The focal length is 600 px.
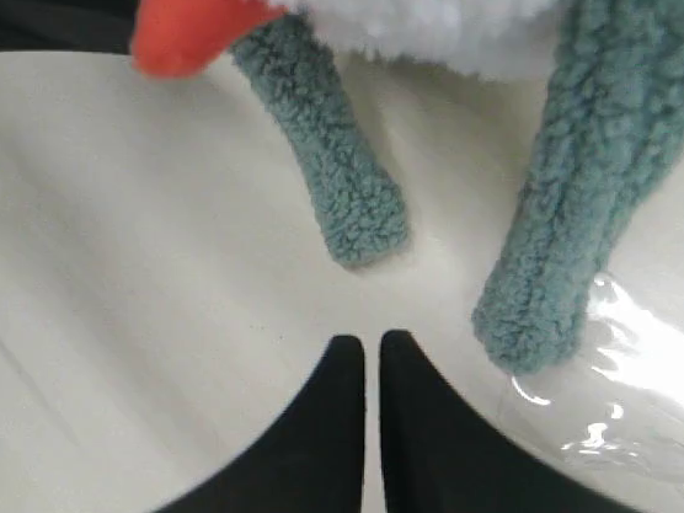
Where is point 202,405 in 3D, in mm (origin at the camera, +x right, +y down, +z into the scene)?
(-53, 57, 234)

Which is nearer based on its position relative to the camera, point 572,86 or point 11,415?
point 572,86

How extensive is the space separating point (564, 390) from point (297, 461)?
0.486 feet

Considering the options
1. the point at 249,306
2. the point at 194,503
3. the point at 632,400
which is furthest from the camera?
the point at 249,306

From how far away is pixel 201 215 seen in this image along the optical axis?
0.241m

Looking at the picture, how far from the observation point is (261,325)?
9.04 inches

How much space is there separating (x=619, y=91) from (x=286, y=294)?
0.490 ft

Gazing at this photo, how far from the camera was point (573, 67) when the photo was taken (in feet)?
0.340

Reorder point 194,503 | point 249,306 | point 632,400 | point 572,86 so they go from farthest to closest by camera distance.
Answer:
point 249,306
point 632,400
point 572,86
point 194,503

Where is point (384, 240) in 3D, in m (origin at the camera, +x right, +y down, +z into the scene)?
(0.014, -0.005, 0.205)

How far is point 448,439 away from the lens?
7.7 centimetres

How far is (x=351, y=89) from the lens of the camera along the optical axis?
224 millimetres

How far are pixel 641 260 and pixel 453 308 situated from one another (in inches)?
2.40

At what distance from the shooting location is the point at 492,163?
0.207m

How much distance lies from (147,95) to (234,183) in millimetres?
57

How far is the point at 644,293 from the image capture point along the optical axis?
0.192m

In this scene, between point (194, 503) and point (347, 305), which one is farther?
point (347, 305)

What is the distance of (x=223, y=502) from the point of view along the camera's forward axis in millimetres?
63

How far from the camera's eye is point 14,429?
259 millimetres

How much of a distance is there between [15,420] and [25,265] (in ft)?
0.213

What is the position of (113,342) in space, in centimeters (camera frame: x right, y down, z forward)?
(-9.2, 3.5, 24.9)

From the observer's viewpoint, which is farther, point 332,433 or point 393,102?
point 393,102

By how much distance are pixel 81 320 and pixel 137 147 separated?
0.247 ft
